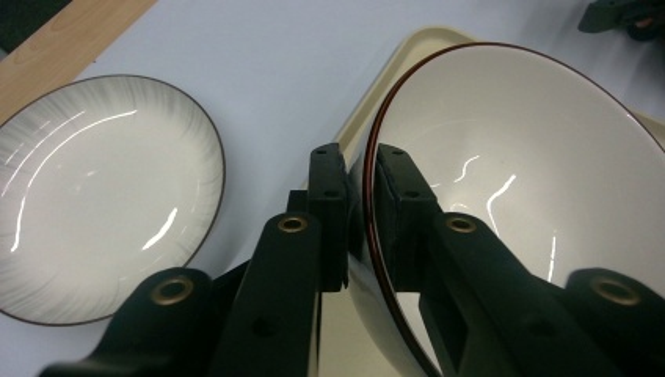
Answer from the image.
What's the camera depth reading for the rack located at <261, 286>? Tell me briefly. I can't tell, because I don't see any rack.
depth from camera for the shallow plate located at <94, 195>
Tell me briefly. 0.259 m or so.
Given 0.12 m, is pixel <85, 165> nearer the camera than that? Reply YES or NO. NO.
